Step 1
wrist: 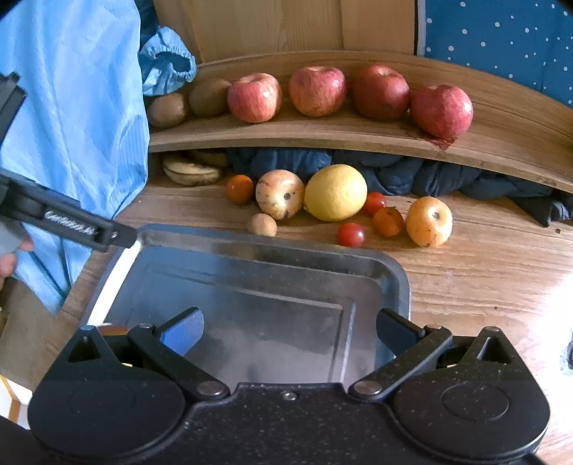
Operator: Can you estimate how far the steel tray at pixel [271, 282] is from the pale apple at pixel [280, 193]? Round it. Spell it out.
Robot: eight centimetres
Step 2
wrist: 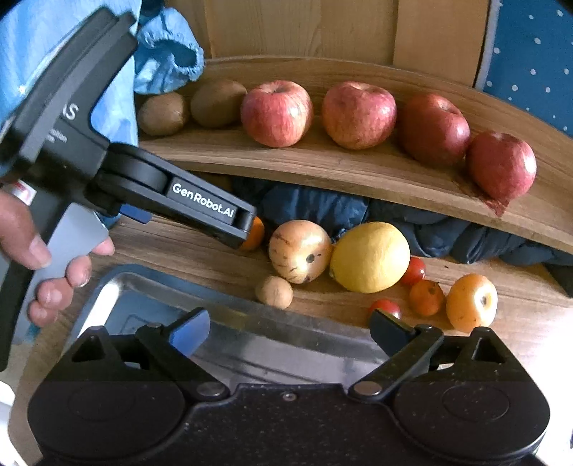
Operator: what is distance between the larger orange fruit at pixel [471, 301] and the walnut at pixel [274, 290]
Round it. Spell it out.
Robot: fifteen centimetres
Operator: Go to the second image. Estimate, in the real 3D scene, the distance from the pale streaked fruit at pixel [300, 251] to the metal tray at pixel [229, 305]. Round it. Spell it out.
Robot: seven centimetres
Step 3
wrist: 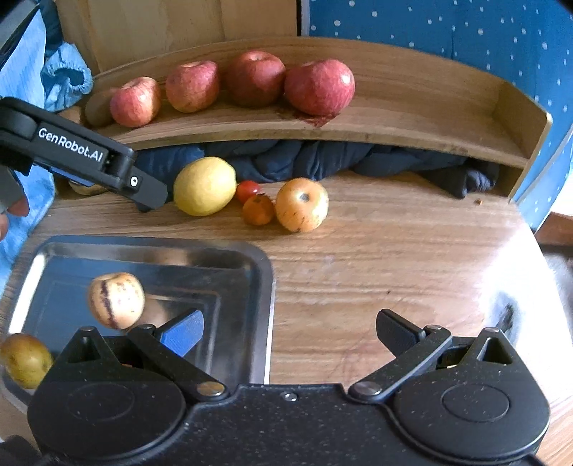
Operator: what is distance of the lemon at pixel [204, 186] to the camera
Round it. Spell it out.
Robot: twenty-three centimetres
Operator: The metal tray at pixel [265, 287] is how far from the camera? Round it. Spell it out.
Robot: twenty centimetres
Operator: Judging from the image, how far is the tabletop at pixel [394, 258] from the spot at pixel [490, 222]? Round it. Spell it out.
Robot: fifteen centimetres
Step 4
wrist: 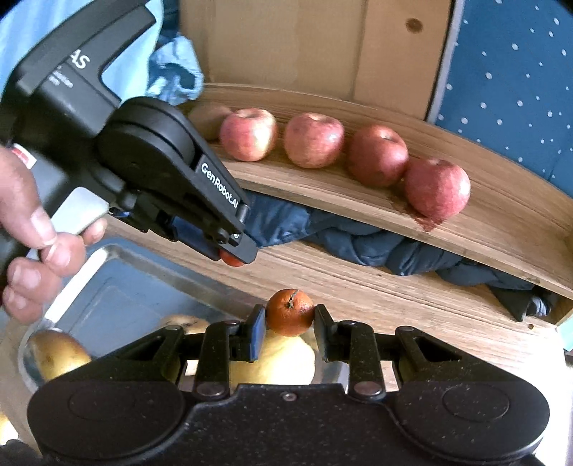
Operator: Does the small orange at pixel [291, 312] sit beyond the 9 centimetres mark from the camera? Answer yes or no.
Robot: yes
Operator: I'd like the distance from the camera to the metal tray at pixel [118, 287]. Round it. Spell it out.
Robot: twenty-four centimetres
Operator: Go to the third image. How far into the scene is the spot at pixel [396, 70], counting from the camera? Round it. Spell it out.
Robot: twenty-six centimetres
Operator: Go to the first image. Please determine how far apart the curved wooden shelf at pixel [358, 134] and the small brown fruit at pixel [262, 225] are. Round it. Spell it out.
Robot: fourteen centimetres
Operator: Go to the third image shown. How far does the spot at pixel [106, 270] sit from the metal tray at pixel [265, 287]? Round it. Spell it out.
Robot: seventeen centimetres
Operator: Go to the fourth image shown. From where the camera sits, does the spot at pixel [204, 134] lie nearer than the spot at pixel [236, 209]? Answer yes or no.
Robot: no
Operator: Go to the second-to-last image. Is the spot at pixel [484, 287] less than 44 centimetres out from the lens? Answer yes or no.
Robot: yes
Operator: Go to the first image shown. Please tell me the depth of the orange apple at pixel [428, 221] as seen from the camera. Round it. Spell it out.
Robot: twenty-two centimetres
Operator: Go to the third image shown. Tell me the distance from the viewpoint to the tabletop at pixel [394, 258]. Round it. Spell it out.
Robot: twenty-three centimetres
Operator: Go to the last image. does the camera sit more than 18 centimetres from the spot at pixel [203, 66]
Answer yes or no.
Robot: yes
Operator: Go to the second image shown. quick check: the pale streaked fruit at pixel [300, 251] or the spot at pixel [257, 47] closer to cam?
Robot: the pale streaked fruit at pixel [300, 251]
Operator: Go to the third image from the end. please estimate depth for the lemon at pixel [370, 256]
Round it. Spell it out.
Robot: nineteen centimetres
